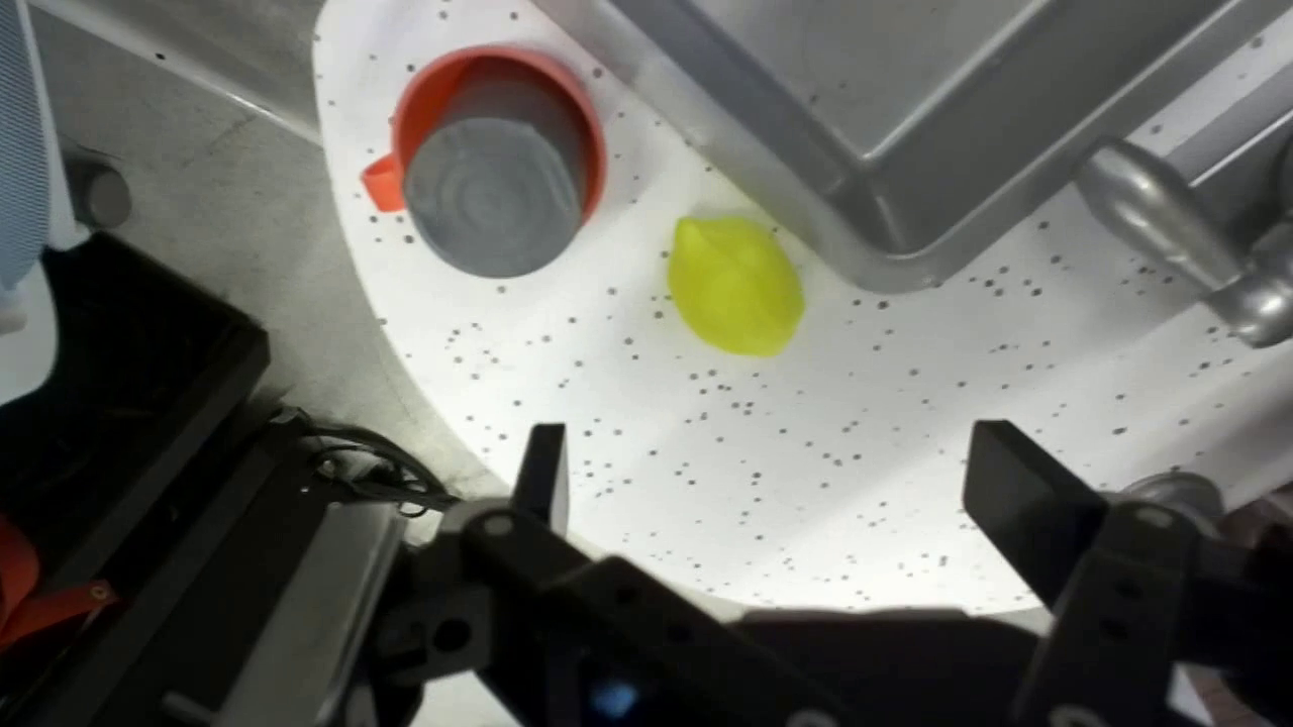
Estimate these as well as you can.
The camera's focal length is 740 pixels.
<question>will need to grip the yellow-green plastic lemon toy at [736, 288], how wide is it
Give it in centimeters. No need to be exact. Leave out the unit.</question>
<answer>4</answer>
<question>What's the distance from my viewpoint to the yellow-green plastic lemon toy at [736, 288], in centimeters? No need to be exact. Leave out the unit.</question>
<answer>22</answer>
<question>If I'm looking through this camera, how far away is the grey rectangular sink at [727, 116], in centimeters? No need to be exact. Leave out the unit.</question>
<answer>22</answer>
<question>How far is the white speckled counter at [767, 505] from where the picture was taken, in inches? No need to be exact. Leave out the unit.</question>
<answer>13</answer>
